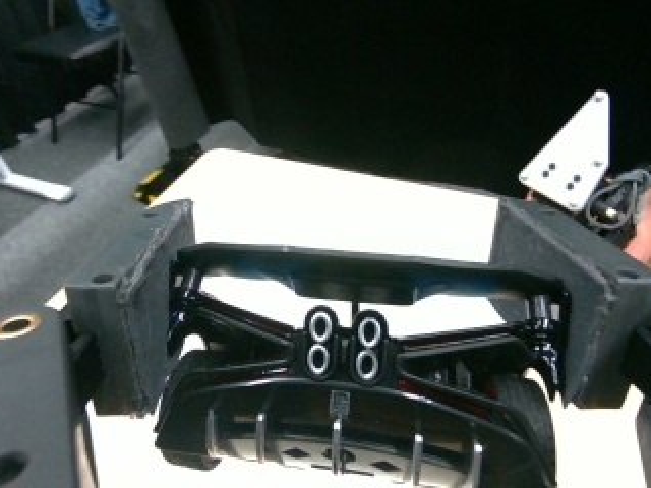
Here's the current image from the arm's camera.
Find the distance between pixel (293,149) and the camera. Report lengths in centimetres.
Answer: The depth is 145.9 cm.
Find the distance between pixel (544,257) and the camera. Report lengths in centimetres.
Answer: The depth is 9.2 cm.
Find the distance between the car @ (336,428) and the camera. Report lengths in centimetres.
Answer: The depth is 7.9 cm.
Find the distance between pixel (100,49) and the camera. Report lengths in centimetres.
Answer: The depth is 178.0 cm.
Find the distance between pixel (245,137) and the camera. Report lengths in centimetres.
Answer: The depth is 188.1 cm.
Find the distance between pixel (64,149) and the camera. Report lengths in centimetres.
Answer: The depth is 201.9 cm.
